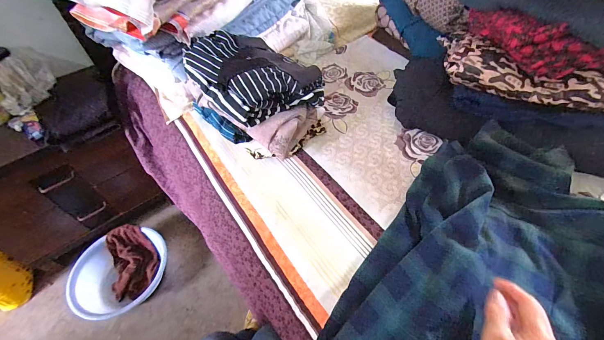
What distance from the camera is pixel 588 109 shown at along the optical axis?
1.671 feet

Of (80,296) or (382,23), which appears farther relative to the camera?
(80,296)

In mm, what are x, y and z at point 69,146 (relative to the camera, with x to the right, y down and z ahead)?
(-710, -73, 863)

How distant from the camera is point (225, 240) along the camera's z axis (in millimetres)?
632

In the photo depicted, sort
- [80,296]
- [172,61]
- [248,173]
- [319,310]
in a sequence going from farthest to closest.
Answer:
1. [80,296]
2. [172,61]
3. [248,173]
4. [319,310]

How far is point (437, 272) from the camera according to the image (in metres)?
0.410

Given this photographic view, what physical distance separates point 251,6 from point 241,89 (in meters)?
0.434

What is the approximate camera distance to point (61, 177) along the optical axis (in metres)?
0.960

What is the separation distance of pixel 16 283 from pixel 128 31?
1157 mm

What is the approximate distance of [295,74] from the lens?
0.610m

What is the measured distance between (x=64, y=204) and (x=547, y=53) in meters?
1.457

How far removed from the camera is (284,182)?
2.046ft

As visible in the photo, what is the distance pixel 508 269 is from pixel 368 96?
1.773 ft

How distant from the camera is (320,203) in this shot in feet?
1.914

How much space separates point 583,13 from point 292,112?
1.683 ft

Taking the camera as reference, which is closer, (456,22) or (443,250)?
(443,250)

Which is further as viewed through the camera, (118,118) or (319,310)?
(118,118)

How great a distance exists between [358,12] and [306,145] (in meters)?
0.701

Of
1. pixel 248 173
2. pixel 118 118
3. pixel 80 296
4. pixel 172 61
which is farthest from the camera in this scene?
pixel 80 296

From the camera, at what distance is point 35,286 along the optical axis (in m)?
1.162

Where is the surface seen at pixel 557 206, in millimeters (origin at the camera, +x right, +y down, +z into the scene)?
(453, 65, 501)

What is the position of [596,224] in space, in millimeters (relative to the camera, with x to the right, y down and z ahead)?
(469, 87, 451)

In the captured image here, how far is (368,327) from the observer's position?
39.0 centimetres
